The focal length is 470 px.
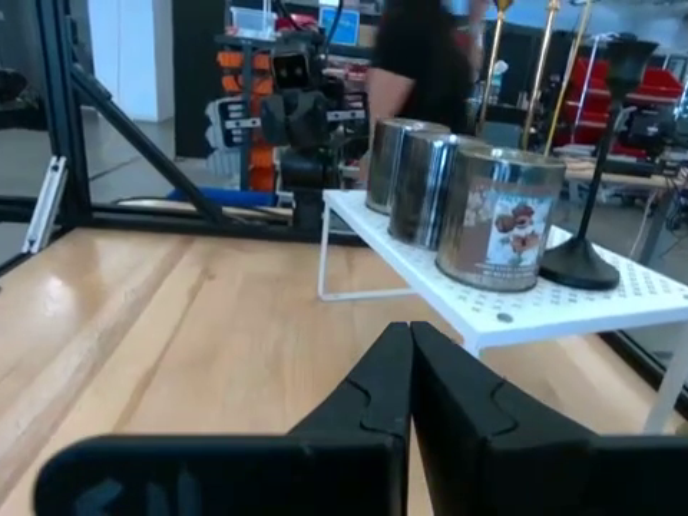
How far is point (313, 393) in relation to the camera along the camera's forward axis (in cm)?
41.2

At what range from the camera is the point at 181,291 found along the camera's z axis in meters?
0.570

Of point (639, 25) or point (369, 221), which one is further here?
point (639, 25)

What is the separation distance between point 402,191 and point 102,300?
36.7cm

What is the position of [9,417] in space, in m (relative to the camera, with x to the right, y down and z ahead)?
(-0.250, 0.120, 0.353)

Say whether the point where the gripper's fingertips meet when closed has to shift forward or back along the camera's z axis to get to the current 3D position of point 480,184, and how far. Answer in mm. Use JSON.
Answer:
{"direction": "forward", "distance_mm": 190}

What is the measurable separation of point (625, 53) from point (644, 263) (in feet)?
10.070

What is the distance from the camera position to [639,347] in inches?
19.84

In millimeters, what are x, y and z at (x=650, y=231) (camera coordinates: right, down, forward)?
(1857, -161, 2740)

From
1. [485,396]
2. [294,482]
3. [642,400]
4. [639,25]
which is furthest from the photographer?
[639,25]

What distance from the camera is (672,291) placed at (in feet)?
1.133

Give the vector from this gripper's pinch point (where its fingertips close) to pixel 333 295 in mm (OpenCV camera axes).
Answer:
(-28, 29, 483)

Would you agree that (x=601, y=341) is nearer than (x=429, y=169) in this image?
No

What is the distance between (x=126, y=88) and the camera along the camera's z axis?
4.623 m

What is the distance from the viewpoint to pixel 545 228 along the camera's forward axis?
0.309 meters

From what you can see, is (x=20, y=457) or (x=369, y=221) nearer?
(x=20, y=457)

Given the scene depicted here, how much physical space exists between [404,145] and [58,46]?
0.545m

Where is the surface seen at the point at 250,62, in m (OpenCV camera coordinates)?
(-0.513, -1.073, 2.581)

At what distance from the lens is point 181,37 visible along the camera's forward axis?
13.726 feet

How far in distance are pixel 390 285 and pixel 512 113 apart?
1.937 metres

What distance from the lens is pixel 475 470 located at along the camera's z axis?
6.0 centimetres

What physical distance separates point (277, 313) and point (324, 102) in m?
0.254

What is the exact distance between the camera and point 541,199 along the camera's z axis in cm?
29.4

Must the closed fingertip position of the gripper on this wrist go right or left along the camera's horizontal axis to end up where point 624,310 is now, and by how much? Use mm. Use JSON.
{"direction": "right", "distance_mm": 175}

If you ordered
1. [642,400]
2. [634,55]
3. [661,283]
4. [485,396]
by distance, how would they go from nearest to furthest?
[485,396]
[634,55]
[661,283]
[642,400]

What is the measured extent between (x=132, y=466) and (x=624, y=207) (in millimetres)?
4989

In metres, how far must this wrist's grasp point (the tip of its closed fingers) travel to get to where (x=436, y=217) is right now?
0.276
